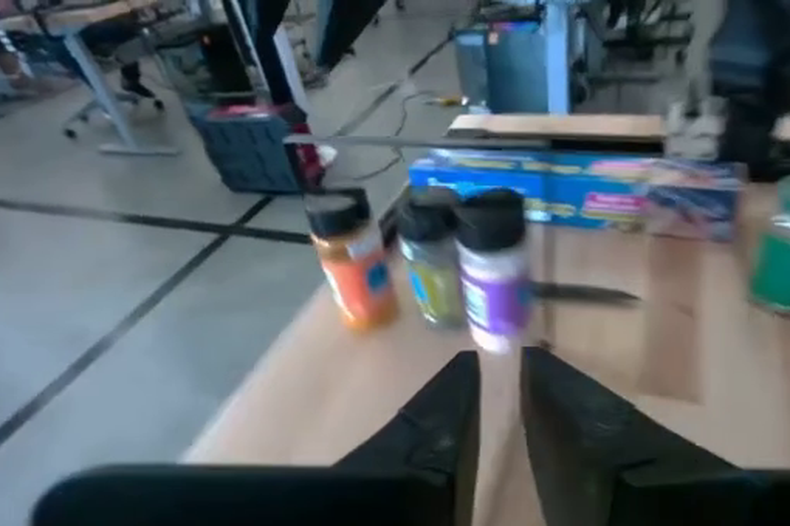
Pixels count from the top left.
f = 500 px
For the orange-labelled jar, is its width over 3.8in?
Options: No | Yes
No
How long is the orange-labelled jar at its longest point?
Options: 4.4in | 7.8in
4.4in
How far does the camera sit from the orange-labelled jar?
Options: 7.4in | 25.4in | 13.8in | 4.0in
13.8in
